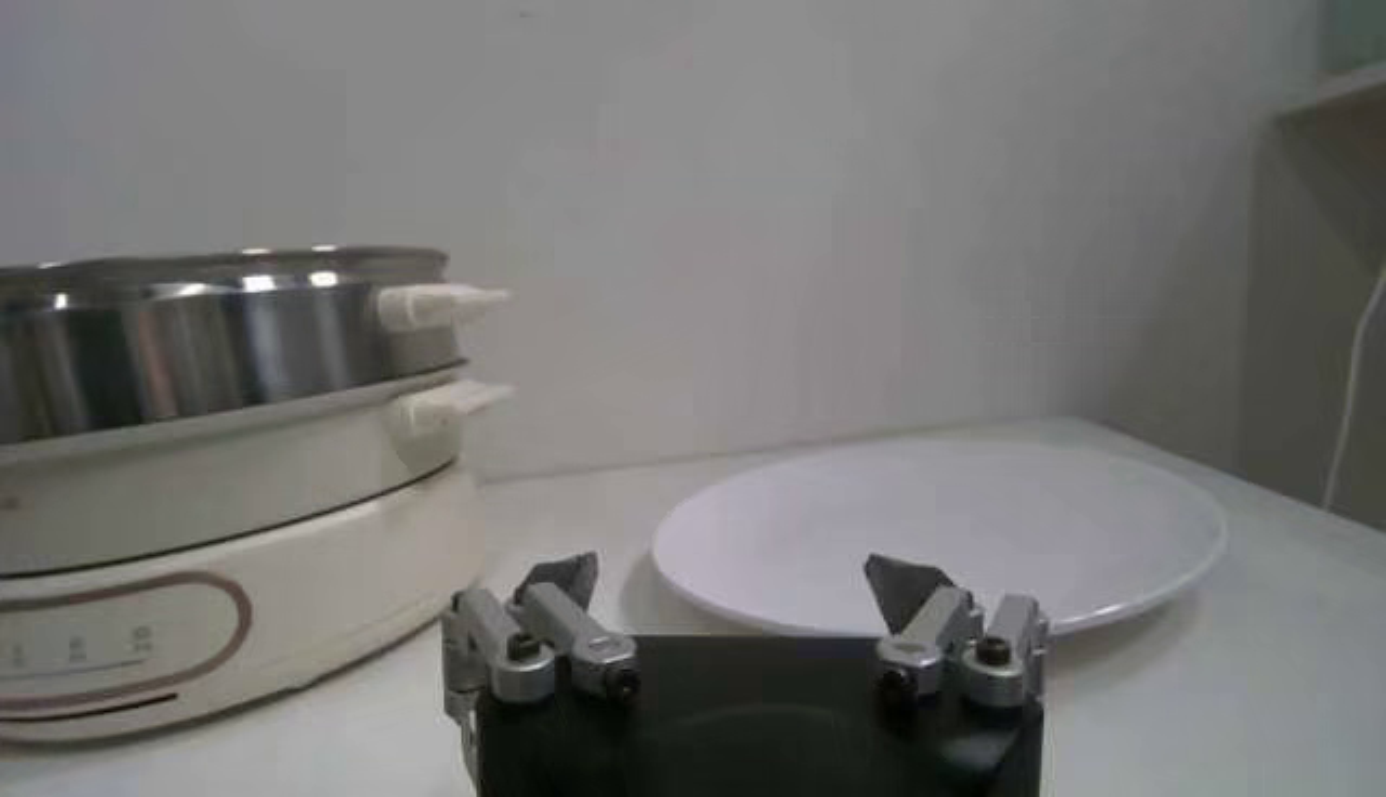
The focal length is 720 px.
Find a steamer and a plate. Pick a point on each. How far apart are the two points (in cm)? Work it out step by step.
Steamer: pixel (217, 347), depth ≈ 32.6 cm
Plate: pixel (953, 531), depth ≈ 42.7 cm
Offset in the image plane ≈ 38.5 cm
Depth offset = 42.7 − 32.6 = 10.1 cm
Total distance = √(offset in the image plane² + depth offset²) = √(38.5² + 10.1²) = 39.8 cm
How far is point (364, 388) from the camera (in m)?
0.368
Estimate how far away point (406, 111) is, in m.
0.641
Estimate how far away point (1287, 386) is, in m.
0.660
